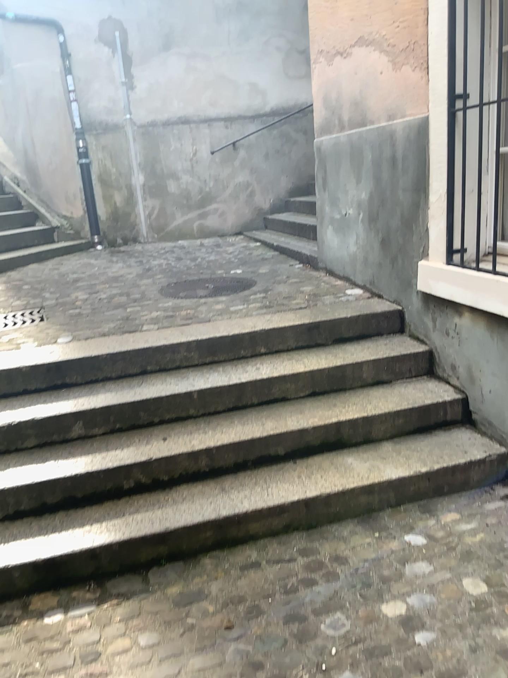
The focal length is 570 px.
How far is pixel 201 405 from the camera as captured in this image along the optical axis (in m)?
2.75

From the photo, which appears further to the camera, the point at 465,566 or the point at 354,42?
the point at 354,42

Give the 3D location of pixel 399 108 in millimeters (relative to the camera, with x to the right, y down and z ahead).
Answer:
(780, -1184, 3008)

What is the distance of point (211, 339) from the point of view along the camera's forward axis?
2.99 m

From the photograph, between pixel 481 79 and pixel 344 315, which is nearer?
pixel 481 79

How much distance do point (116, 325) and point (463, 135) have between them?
202cm

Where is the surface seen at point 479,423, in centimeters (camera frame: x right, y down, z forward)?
(109, 45, 273)

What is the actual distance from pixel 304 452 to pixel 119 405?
35.5 inches

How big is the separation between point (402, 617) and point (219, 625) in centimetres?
59

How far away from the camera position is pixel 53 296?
4.12 metres

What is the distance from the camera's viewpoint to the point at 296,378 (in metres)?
2.86

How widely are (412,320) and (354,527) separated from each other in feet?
4.37

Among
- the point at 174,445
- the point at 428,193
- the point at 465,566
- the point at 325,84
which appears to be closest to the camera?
the point at 465,566

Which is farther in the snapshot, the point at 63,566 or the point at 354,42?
the point at 354,42

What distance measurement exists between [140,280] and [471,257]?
98.3 inches

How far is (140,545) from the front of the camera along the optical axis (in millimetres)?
2195

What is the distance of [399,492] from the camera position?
2.43 metres

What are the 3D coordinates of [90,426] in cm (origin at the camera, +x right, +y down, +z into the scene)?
(-76, 44, 265)

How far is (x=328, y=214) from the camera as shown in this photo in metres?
4.13

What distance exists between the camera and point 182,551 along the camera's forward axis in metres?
2.22

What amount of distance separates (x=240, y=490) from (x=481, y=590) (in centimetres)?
97

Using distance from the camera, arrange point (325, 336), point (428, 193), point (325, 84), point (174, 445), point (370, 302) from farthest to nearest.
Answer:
point (325, 84) → point (370, 302) → point (325, 336) → point (428, 193) → point (174, 445)

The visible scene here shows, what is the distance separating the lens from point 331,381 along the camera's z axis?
2906 millimetres
